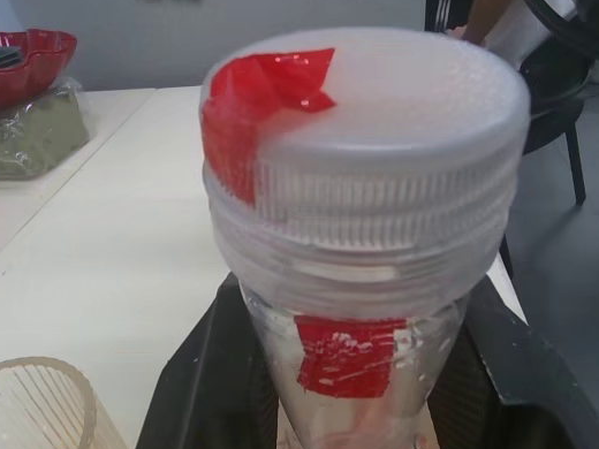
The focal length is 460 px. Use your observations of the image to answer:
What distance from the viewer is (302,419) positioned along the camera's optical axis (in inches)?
2.65

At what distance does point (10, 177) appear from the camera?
0.465 m

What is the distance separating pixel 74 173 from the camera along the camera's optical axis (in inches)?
18.52

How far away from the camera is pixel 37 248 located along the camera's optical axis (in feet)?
1.203

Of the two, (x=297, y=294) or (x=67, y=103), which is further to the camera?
(x=67, y=103)

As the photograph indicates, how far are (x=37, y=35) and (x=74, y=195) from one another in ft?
0.891

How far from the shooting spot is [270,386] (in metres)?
0.067

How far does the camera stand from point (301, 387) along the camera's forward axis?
6.2cm

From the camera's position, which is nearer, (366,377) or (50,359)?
(366,377)

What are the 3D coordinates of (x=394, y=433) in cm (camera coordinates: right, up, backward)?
(1.4, -3.2, -6.9)

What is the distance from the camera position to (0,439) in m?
0.160

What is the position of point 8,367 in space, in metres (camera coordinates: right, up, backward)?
(-0.101, -0.050, -0.156)

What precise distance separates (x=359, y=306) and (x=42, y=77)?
21.01 inches

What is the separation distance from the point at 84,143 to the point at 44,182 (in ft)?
0.294

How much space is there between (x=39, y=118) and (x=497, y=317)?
51.7cm

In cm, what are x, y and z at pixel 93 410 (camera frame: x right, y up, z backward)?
(-6.1, -5.5, -13.4)

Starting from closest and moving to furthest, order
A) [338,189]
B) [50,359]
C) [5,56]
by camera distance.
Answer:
[338,189]
[50,359]
[5,56]

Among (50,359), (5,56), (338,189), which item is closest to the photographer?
(338,189)

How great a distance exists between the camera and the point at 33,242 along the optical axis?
0.373 meters

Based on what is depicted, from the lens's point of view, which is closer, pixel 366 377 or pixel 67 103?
pixel 366 377

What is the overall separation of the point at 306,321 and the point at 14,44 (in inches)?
26.39

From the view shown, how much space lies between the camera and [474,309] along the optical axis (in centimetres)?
6.4
